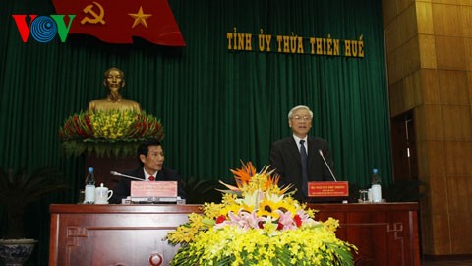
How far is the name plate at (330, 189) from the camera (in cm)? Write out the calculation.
Edge pixels: (307, 189), (348, 188)
Real size ≈ 22.0 cm
Size in pixels = √((348 − 307)² + (189 − 188)²) = 41 px
Focal length ≈ 510 px
Distance from the camera = focal length × real size / size in pixels = 510 × 22.0 / 41 = 273.7 cm
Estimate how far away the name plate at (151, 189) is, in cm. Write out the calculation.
Edge pixels: (130, 189), (177, 189)
Real size ≈ 23.8 cm
Size in pixels = 177 − 130 = 47 px
Distance from the camera = focal length × real size / size in pixels = 510 × 23.8 / 47 = 258.3 cm
